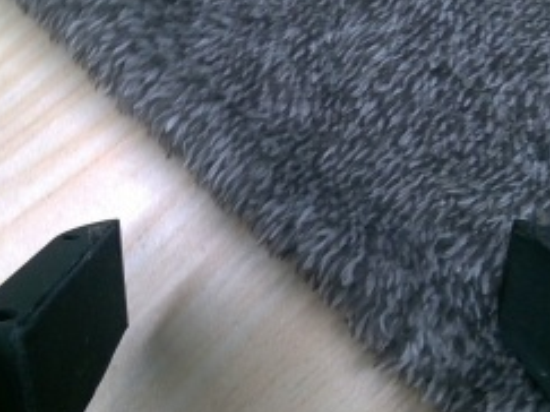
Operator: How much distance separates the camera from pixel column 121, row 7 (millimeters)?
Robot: 119
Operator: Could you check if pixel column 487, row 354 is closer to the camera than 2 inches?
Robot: no
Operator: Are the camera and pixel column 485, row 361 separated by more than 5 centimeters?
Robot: yes
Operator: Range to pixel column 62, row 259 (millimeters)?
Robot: 77
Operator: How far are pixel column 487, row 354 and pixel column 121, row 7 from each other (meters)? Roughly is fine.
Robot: 0.11
